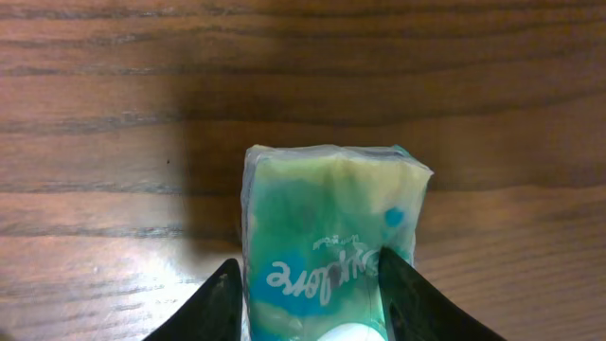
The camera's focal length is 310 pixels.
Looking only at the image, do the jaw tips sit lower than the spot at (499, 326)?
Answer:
No
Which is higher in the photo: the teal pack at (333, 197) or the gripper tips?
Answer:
The teal pack at (333, 197)
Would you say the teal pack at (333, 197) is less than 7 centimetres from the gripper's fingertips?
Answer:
Yes
